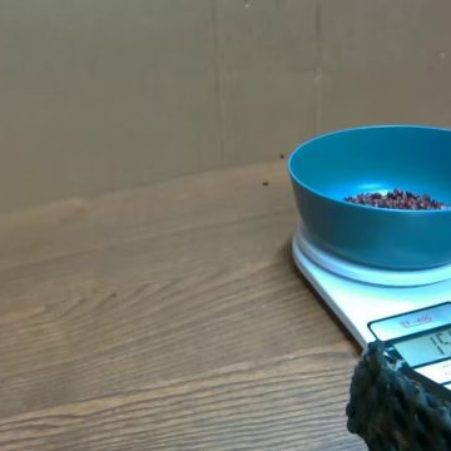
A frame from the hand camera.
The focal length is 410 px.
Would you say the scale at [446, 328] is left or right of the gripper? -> right
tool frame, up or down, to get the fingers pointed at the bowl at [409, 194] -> down
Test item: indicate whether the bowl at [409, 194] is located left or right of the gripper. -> right
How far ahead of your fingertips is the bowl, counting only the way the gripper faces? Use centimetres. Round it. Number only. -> 29
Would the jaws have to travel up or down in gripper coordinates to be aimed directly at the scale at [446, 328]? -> down
